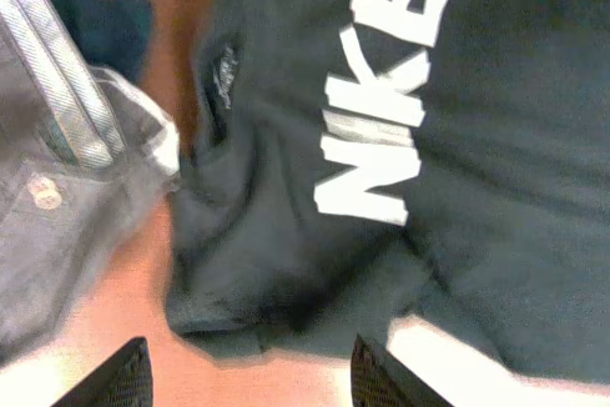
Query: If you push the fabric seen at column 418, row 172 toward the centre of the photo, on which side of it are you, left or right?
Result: right
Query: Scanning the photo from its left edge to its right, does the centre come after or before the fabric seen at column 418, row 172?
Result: before
